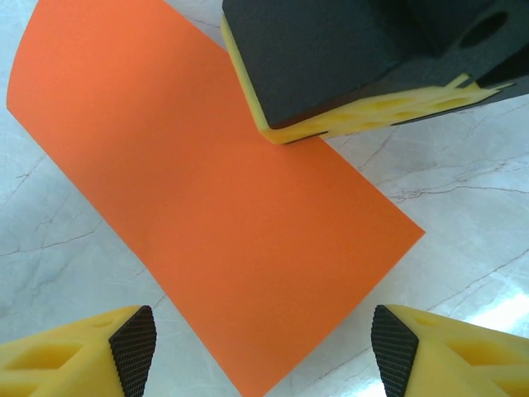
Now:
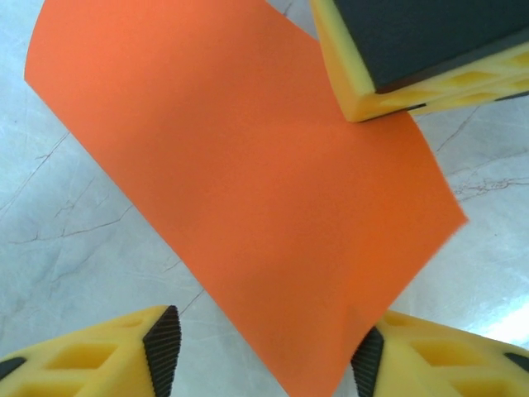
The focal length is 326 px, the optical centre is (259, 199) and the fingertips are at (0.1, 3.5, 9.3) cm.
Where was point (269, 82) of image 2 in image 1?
[211, 109]
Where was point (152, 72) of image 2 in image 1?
[115, 99]
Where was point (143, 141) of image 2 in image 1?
[110, 161]
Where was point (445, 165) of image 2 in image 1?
[371, 177]
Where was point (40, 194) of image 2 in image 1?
[20, 210]
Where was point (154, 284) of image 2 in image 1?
[125, 288]
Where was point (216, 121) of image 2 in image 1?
[170, 143]
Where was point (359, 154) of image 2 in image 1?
[289, 171]
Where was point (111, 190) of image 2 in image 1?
[84, 206]
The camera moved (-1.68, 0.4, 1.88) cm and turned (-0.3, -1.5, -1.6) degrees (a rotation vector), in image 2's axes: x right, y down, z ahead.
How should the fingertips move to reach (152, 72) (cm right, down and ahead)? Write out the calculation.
Same point in image 1: (115, 99)
Lens distortion: small
Corrected for the turn = (115, 99) rotated by (0.3, 1.5, 1.6) degrees = (128, 94)
Disparity in x = 128 − 152 = -24 px
Pixels from centre = 128 − 259 = -131 px
Depth = (focal length × move right − pixels from centre × move ahead) / disparity = (326 × (-1.68) − (-131) × 1.88) / (-24) = (-547.68 − (-246.28)) / (-24) = -301.4 / (-24) = 12.6 cm
Right of the camera = (x − centre x) × depth / focal length = (152 − 259) × 12.6 / 326 = -4.1 cm
Down from the camera = (y − centre y) × depth / focal length = (72 − 199) × 12.6 / 326 = -4.9 cm
Offset = (right, down, depth) − fingertips = (-4.1, -4.9, 12.6) − (0.1, 3.5, 9.3) = (-4.2, -8.4, 3.3) cm
Is that point where the fingertips would close? no
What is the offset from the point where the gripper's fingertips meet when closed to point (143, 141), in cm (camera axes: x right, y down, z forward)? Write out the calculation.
Same point in image 1: (110, 161)
Lens distortion: small
Corrected for the turn = (110, 161) rotated by (0.3, 1.5, 1.6) degrees = (121, 156)
Disparity in x = 121 − 143 = -22 px
Pixels from centre = 121 − 259 = -138 px
Depth = (focal length × move right − pixels from centre × move ahead) / disparity = (326 × (-1.68) − (-138) × 1.88) / (-22) = (-547.68 − (-259.44)) / (-22) = -288.24 / (-22) = 13.1 cm
Right of the camera = (x − centre x) × depth / focal length = (143 − 259) × 13.1 / 326 = -4.7 cm
Down from the camera = (y − centre y) × depth / focal length = (141 − 199) × 13.1 / 326 = -2.3 cm
Offset = (right, down, depth) − fingertips = (-4.7, -2.3, 13.1) − (0.1, 3.5, 9.3) = (-4.8, -5.8, 3.8) cm
Is that point where the fingertips would close? no
